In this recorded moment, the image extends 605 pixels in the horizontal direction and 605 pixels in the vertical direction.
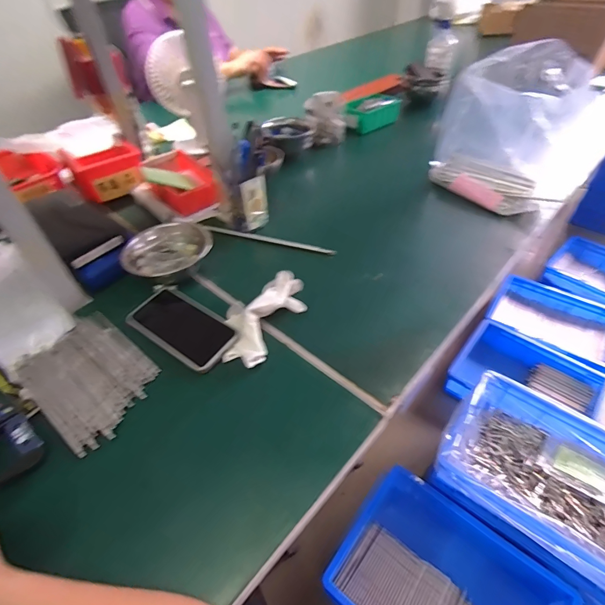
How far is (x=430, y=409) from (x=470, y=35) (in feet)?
5.62

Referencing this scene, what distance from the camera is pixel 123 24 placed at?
1027 millimetres

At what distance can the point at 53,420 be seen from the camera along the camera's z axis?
0.40 m

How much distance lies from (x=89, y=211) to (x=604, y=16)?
1.52 m

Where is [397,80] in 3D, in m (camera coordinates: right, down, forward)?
(0.298, -0.696, 1.164)

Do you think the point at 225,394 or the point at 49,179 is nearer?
the point at 225,394

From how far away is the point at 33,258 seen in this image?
560 millimetres

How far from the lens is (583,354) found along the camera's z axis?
47.15 inches

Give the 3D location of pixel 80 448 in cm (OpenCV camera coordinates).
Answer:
(-22.8, 15.1, 37.6)

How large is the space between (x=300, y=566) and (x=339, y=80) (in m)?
1.78

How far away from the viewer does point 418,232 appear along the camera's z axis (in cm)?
75.6

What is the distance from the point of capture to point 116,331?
49.3 centimetres

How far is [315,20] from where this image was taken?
213.1cm

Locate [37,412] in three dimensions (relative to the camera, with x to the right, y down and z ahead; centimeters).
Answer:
(-29.7, 12.3, 41.0)

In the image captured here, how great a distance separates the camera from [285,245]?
609 mm

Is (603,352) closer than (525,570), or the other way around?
(525,570)

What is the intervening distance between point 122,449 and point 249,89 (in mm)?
1198

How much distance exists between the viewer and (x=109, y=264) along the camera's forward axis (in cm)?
55.4

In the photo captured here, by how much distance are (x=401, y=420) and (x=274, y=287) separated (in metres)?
0.79

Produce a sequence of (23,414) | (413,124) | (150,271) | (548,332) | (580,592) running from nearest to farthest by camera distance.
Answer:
(23,414)
(150,271)
(580,592)
(413,124)
(548,332)

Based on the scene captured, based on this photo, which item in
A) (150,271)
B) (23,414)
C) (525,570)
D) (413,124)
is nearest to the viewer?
(23,414)

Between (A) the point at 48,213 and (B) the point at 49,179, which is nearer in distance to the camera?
(A) the point at 48,213

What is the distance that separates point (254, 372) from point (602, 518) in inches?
31.65
